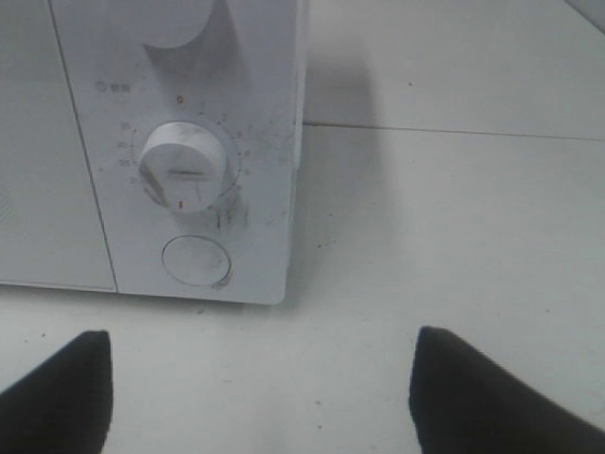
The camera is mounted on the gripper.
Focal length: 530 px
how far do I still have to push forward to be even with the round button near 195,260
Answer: roughly 0.153 metres
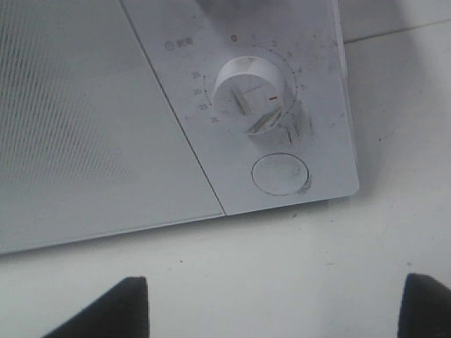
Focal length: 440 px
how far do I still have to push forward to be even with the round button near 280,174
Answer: roughly 0.156 metres
